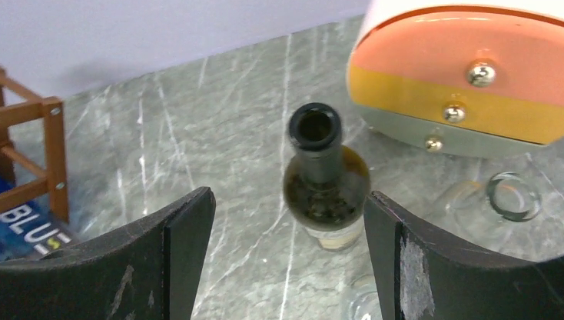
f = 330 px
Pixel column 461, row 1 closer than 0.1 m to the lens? no
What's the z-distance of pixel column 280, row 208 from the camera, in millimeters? 464 mm
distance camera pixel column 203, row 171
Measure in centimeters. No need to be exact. 51 cm
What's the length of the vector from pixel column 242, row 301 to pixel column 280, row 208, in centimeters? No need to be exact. 13 cm
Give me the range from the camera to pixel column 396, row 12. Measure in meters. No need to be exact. 0.27 m
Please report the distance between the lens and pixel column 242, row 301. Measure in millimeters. 431 mm
